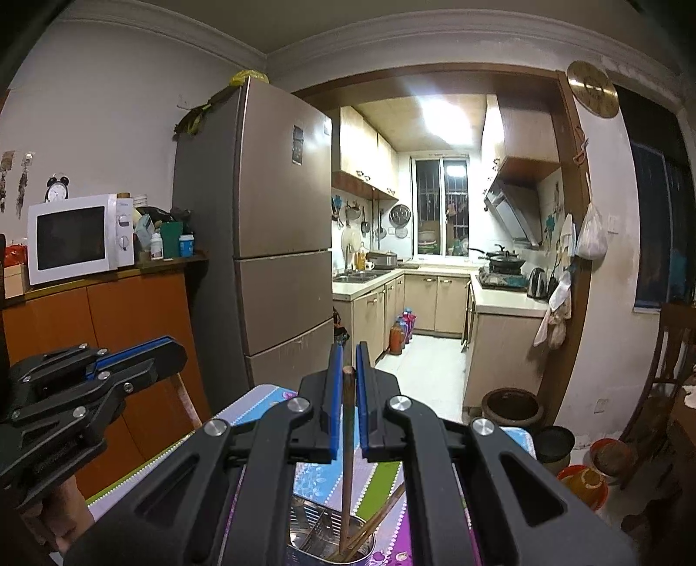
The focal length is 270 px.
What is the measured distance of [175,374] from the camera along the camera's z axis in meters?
0.11

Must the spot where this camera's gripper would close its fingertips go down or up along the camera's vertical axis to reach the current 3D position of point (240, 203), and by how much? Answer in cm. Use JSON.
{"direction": "up", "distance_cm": 31.0}

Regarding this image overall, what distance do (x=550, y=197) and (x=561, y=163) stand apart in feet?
1.29

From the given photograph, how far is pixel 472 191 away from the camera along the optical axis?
3.00 m

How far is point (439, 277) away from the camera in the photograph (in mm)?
2868

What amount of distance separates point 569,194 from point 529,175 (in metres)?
0.55

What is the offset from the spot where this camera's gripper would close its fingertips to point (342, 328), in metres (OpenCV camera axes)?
(-0.047, 0.236, 1.673)

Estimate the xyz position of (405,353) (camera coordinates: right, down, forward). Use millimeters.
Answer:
(572, 660, 2621)

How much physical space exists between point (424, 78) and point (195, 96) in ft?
4.15

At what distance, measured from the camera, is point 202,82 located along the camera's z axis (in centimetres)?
101.6

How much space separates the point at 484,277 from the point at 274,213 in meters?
1.64

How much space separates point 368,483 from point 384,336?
2.08 m

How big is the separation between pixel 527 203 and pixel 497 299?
856mm

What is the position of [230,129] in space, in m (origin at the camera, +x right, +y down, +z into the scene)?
(-0.431, -0.579, 0.777)

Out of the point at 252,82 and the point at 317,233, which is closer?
the point at 252,82

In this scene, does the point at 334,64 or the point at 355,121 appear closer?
the point at 334,64

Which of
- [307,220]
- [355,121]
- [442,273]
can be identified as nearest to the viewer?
[307,220]

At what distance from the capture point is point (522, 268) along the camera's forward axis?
189.5 cm

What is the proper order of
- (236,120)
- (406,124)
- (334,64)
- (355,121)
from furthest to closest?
1. (406,124)
2. (355,121)
3. (334,64)
4. (236,120)

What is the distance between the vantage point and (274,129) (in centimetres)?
85.3

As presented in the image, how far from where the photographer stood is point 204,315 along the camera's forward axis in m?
1.00

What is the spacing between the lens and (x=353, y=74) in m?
1.17

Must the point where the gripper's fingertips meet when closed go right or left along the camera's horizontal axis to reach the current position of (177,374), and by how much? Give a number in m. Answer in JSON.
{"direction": "left", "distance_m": 0.093}

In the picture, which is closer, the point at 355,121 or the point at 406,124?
the point at 355,121

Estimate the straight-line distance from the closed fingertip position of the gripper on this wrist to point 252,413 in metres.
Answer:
0.61

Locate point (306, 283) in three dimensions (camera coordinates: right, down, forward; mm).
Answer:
(-184, -21, 1128)

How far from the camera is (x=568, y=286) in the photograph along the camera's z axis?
0.99 metres
